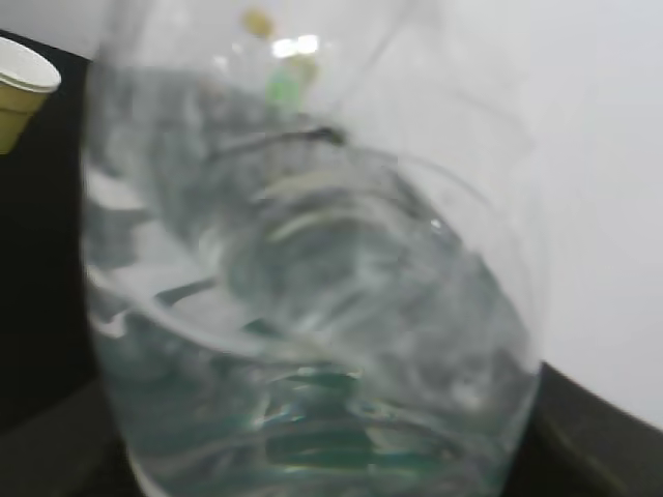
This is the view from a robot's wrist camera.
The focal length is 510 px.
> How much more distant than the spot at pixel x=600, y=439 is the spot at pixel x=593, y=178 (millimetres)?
319 millimeters
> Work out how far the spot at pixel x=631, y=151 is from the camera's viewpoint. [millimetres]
369 millimeters
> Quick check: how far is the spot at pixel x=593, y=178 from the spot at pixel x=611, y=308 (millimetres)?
97 millimeters
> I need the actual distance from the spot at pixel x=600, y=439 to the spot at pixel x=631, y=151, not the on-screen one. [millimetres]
363 millimeters
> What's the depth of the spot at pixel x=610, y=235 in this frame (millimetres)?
379 millimeters
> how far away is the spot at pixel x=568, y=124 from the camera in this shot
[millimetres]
387 millimeters
